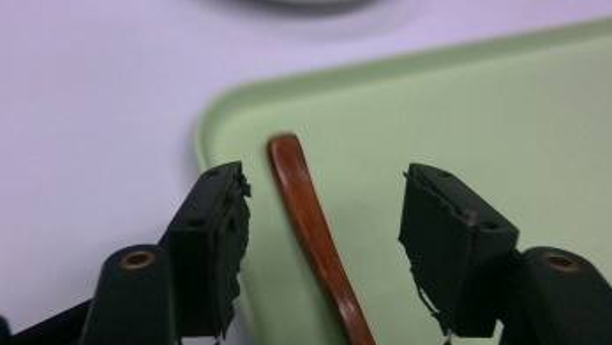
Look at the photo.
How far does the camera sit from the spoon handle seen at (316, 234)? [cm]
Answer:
15.6 centimeters
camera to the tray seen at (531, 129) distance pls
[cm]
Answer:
21.2 centimeters
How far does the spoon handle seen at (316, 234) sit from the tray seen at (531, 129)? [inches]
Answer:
5.5 inches
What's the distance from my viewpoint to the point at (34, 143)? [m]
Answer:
0.171 meters
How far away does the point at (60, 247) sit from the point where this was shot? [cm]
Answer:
14.6 centimeters
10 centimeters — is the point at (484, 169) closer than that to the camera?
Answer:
No
